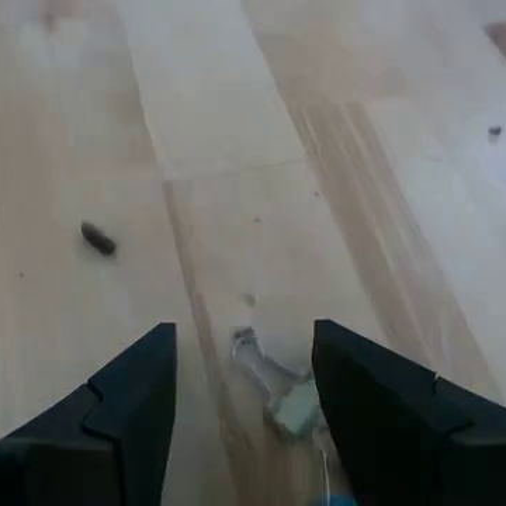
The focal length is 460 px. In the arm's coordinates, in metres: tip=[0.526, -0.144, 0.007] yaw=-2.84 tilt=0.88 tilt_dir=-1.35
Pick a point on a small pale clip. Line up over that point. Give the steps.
Small pale clip: pixel (277, 390)
Going straight down, the gripper lands at: (239, 339)
Gap right in the image ~ 0.009 m
Gap up in the image ~ -0.012 m
Image right, in the arm's axes = (cos(yaw), sin(yaw)) = (cos(-2.84), sin(-2.84)) = (-0.955, -0.297)
Image up, in the arm's axes = (-sin(yaw), cos(yaw)) = (0.297, -0.955)
Move = gap right * image right + gap up * image up = 0.009 * (-0.955, -0.297) + (-0.012) * (0.297, -0.955) = (-0.012, 0.009) m
New position = tip + move = (0.526, -0.144) + (-0.012, 0.009) = (0.514, -0.135) m
Distance to move = sqrt((-0.012)**2 + 0.009**2) = 0.015 m
Lined up to begin with (within 0.02 m)? 0.015 < 0.02, so yes
